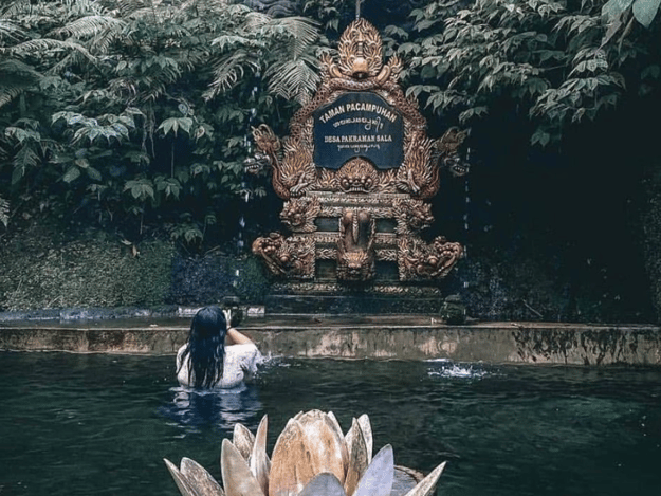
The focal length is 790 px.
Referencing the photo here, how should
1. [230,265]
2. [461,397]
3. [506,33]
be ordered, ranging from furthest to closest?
1. [230,265]
2. [506,33]
3. [461,397]

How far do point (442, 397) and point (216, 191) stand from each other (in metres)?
6.81

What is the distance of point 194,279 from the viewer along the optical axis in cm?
1215

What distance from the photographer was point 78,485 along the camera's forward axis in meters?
4.35

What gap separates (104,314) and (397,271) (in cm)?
416

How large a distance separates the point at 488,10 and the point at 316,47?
277 cm

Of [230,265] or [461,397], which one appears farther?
[230,265]

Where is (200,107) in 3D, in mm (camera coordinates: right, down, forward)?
(-2039, -2207, 12417)

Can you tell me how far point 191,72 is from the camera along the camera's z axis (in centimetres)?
1250

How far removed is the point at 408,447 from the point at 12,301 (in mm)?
8002

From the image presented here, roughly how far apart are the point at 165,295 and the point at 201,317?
5.86m

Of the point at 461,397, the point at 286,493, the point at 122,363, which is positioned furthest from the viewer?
the point at 122,363

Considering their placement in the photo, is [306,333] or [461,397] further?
[306,333]

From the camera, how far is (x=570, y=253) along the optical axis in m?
11.5

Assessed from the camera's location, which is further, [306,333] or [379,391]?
[306,333]

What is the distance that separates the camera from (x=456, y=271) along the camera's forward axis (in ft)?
38.5

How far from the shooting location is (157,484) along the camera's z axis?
437 cm

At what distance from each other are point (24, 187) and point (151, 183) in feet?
6.84

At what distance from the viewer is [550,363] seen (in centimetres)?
860

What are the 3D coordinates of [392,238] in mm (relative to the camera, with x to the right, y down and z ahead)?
(915, -139, 11495)

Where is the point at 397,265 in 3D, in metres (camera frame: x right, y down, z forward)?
(0.97, 0.26, 11.42)

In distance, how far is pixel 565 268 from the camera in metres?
11.4

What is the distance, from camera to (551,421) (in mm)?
5843
